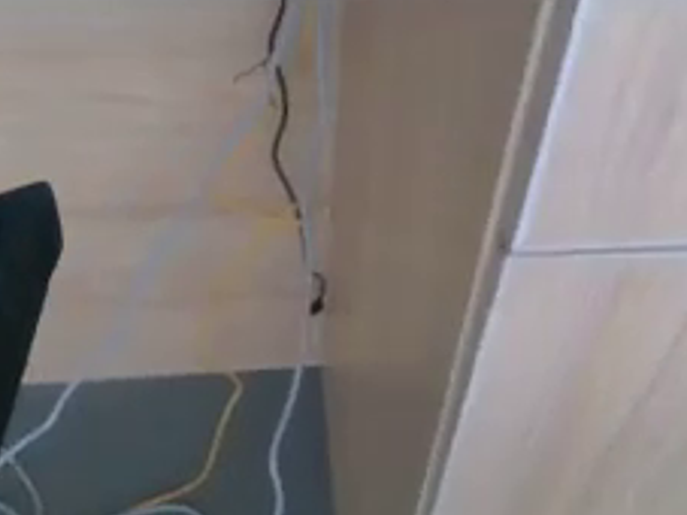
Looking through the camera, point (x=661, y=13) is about 34 centimetres away.
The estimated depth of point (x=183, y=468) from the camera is 124 centimetres.
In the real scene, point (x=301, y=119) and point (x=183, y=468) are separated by 50 centimetres, point to point.
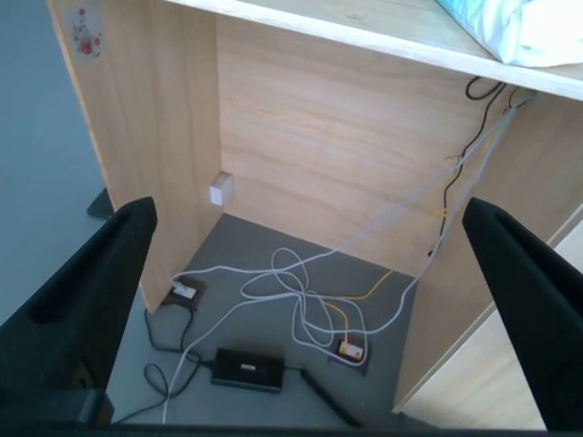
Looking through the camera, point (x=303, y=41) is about 96 centimetres away.
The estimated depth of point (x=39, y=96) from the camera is 198 centimetres.
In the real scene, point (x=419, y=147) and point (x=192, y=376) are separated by 90 centimetres, point to point.
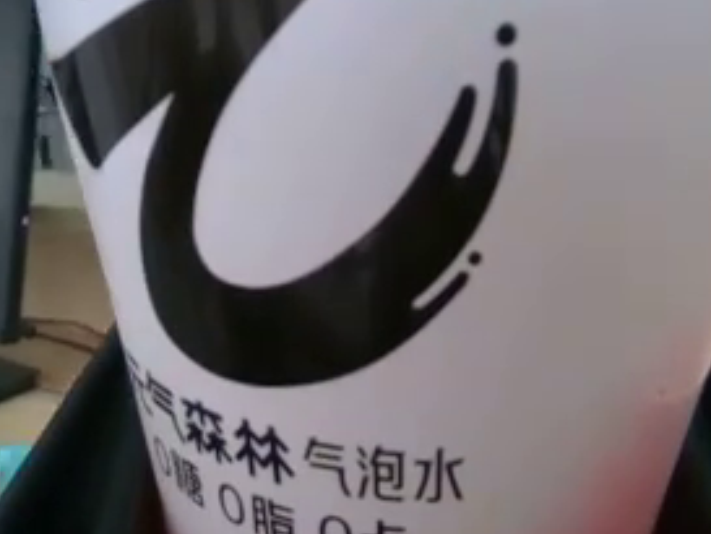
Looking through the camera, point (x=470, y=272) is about 6 centimetres away.
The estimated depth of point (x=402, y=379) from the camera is 7 centimetres.
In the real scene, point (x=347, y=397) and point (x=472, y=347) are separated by 1 centimetre, point to point.
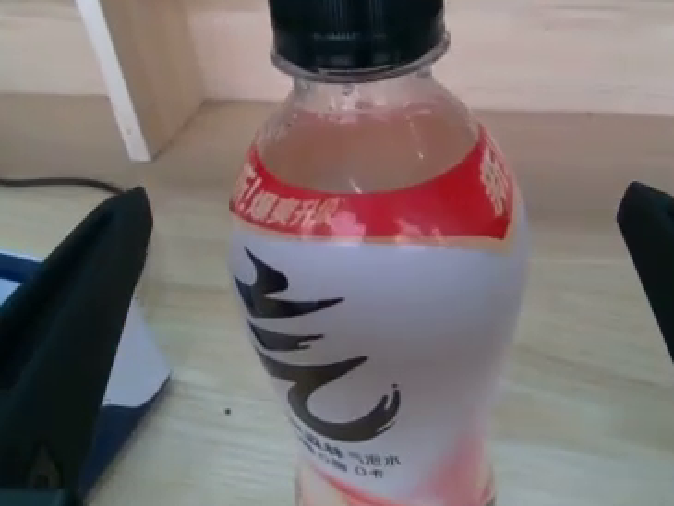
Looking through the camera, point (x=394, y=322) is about 11 centimetres away.
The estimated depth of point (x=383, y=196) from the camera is 11 centimetres.
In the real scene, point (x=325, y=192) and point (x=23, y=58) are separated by 52 centimetres, point to point.
